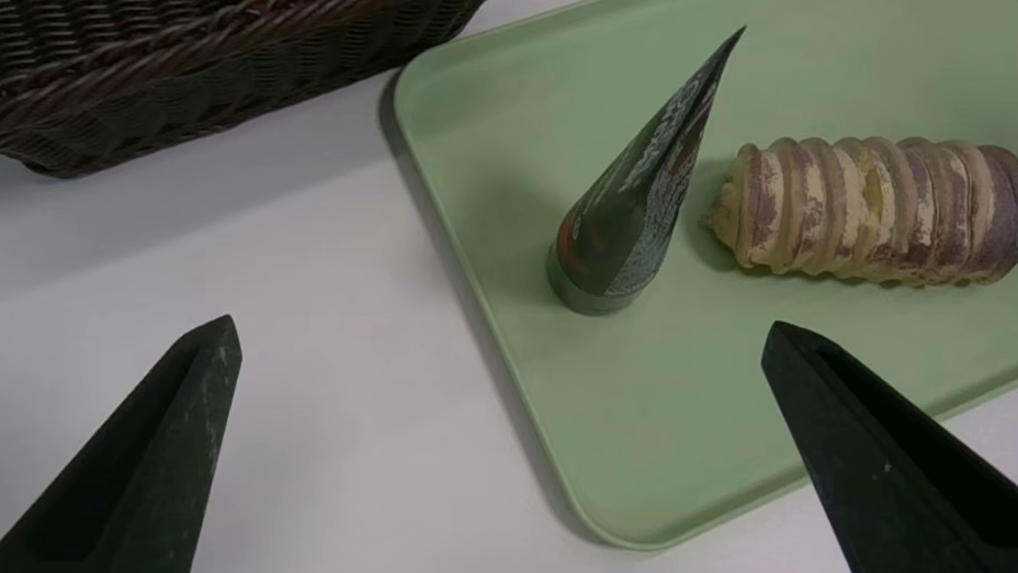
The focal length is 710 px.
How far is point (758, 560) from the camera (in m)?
0.310
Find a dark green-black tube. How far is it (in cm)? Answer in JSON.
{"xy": [636, 205], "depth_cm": 23.1}
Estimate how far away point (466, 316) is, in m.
0.336
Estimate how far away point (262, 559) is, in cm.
30.2
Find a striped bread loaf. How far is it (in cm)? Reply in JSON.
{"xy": [879, 211], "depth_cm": 31.2}
